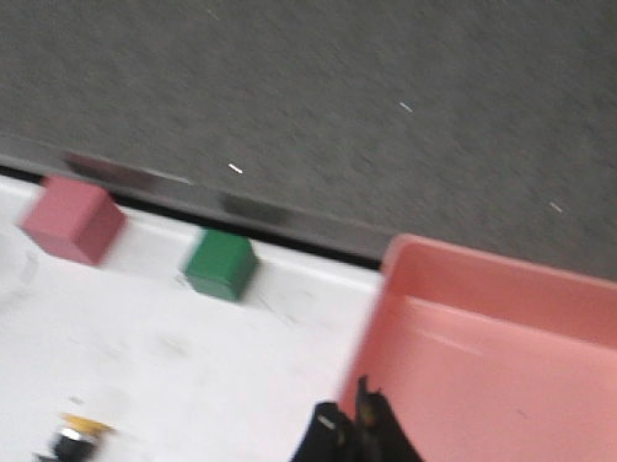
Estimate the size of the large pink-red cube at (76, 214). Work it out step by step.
Physical span ~ 7.8 cm
Endpoints: (56, 255), (92, 185)
Span in pixels = sqrt((92 - 56)**2 + (255 - 185)**2) = 79 px
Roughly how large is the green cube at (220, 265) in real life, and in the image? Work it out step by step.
Physical span ~ 6.2 cm
Endpoints: (206, 294), (236, 236)
Span in pixels = sqrt((236 - 206)**2 + (294 - 236)**2) = 65 px
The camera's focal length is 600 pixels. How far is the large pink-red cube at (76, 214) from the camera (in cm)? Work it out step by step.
Depth = focal length * physical span / span in pixels = 600 * 7.8 / 79 = 59.2 cm
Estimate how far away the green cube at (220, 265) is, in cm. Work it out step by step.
Depth = focal length * physical span / span in pixels = 600 * 6.2 / 65 = 57.2 cm
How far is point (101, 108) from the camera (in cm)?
56.4
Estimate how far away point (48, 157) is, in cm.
57.5
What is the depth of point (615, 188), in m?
0.496
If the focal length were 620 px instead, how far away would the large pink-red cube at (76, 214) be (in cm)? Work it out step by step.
Depth = focal length * physical span / span in pixels = 620 * 7.8 / 79 = 61.2 cm
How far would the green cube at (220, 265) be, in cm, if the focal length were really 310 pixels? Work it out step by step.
Depth = focal length * physical span / span in pixels = 310 * 6.2 / 65 = 29.6 cm
